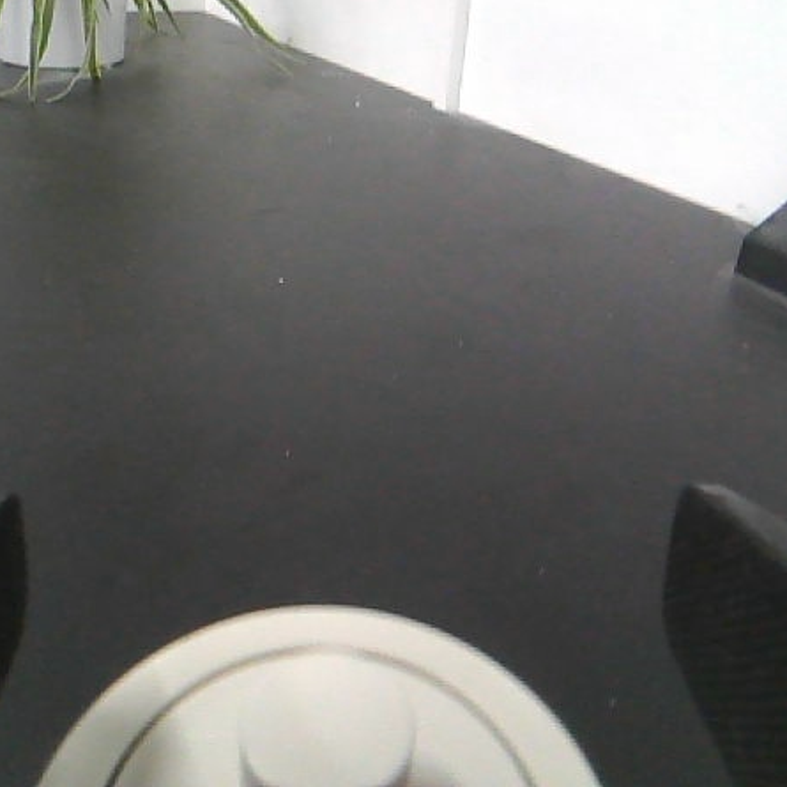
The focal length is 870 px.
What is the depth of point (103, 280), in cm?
47.3
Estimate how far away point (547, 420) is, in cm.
37.0
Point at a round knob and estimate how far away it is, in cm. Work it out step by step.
Position in the image: (328, 717)
Endpoints: (241, 719), (412, 719)
Span in the image = 412 - 241 = 171 px
Actual span: about 2.6 cm
Distance = focal length * actual span / span in the image = 870 * 2.6 / 171 = 13.2 cm
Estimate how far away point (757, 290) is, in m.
0.513
